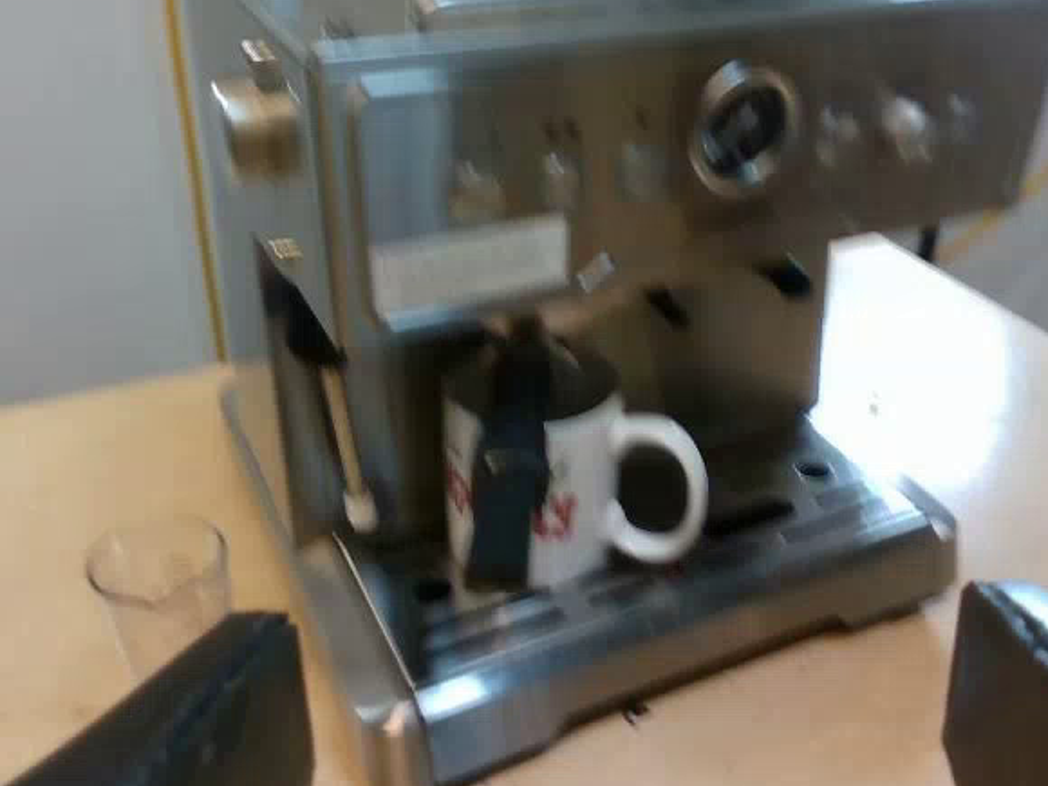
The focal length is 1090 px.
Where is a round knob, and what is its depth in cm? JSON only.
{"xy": [906, 120], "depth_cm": 42.3}
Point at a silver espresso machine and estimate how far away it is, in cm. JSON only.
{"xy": [620, 156], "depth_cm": 37.3}
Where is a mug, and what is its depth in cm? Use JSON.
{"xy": [580, 521], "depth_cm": 49.3}
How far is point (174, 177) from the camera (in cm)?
96.7
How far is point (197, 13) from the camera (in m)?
0.425
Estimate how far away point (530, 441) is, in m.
0.367
